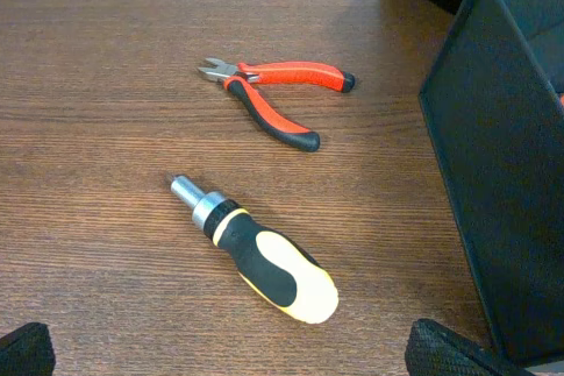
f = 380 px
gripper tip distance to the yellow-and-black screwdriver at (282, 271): 81 mm
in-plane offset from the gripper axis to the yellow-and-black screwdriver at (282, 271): right 23 mm and down 30 mm
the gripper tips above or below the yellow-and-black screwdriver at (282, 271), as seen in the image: below
